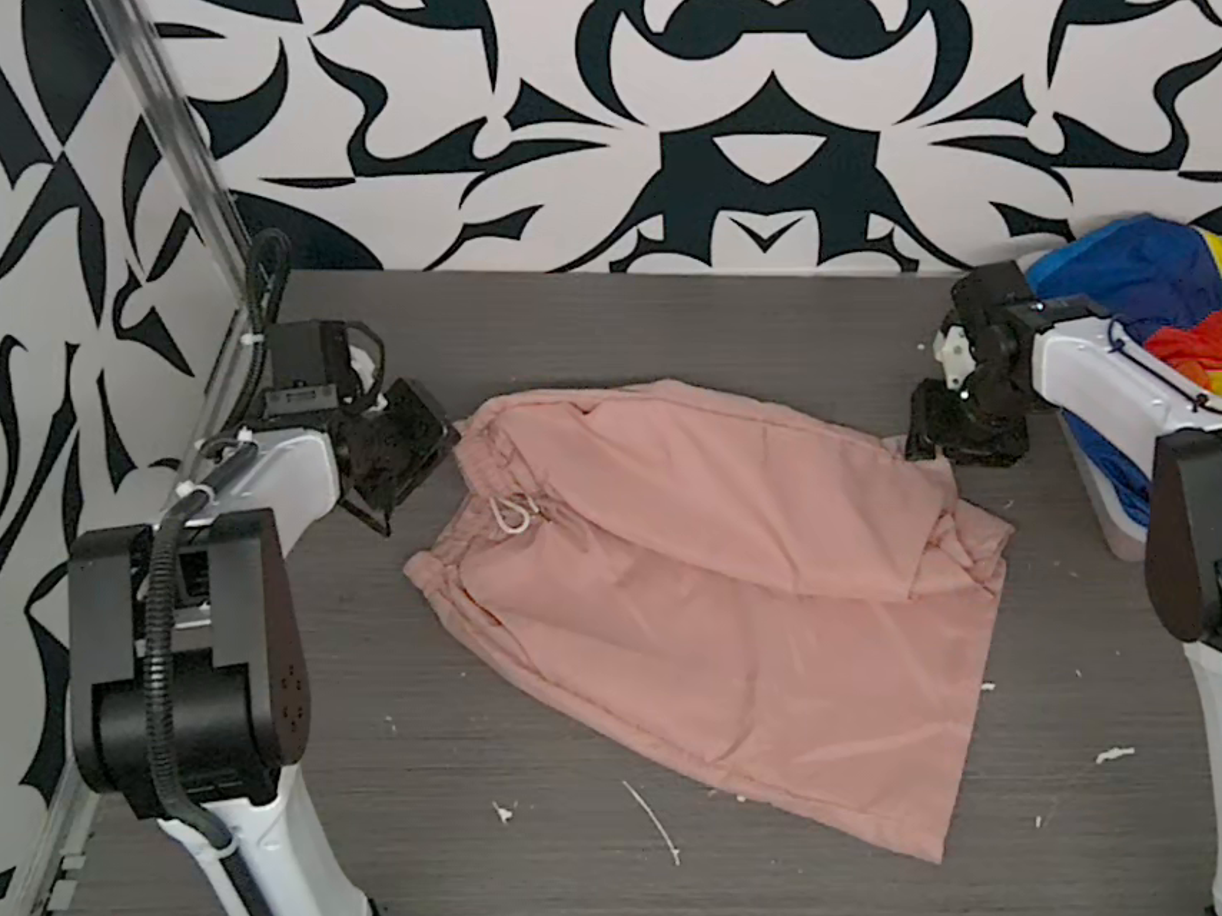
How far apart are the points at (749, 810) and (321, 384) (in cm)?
46.8
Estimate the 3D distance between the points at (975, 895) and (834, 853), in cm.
10.9
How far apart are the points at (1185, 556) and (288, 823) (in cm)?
51.9
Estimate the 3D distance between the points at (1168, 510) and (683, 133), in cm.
67.7
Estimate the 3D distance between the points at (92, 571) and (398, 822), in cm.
44.7
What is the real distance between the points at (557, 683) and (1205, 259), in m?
0.782
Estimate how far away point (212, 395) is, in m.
1.206
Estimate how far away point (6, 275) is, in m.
0.867
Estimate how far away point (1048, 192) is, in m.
1.209
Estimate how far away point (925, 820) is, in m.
0.851
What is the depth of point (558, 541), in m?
0.992
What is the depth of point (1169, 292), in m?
1.108
